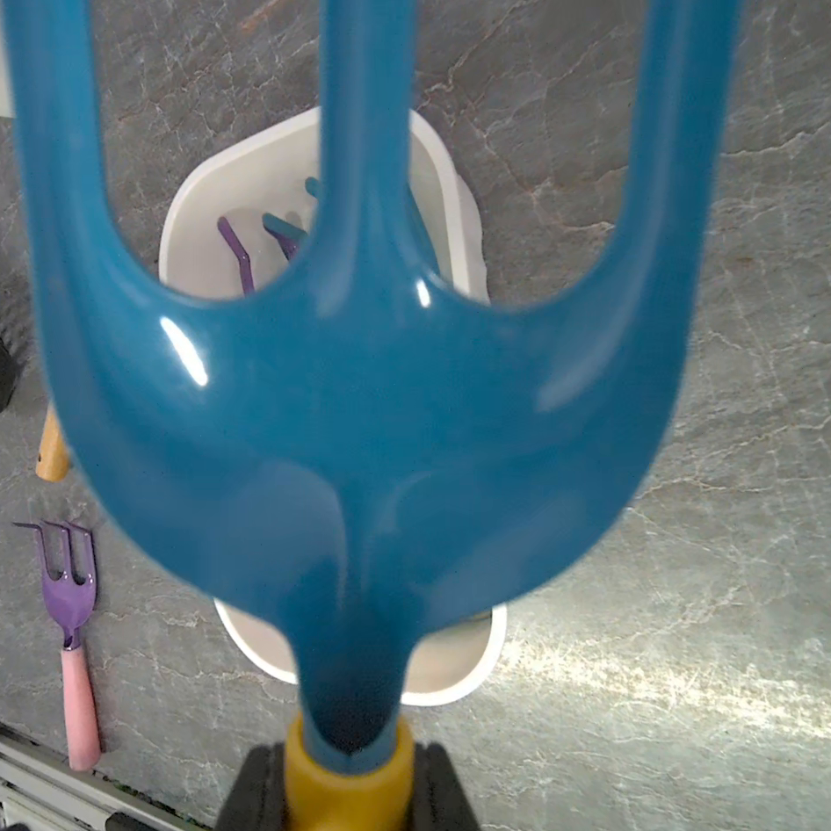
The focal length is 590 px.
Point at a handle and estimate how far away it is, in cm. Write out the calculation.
Position in the image: (78, 689)
Endpoints: (72, 649), (86, 770)
Span in pixels = sqrt((86 - 72)^2 + (770 - 649)^2) = 122 px
Physical span: about 9.9 cm
Depth = focal length * physical span / span in pixels = 590 * 9.9 / 122 = 47.9 cm
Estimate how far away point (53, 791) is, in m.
0.57
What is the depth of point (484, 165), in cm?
27.6
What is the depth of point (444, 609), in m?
0.08
